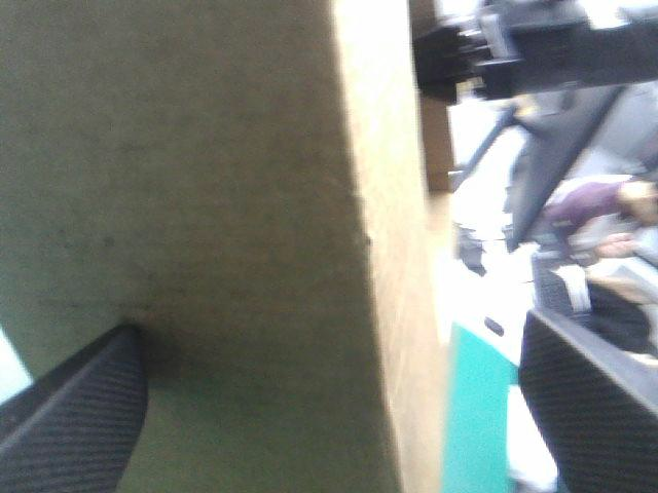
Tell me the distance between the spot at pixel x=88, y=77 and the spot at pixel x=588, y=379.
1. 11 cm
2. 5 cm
1.
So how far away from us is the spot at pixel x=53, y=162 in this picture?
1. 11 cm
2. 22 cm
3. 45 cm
1.
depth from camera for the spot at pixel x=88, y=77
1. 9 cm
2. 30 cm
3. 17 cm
1.
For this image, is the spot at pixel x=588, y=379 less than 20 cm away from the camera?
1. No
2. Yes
2.
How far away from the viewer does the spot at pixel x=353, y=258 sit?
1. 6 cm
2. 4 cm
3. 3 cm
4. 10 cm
4.
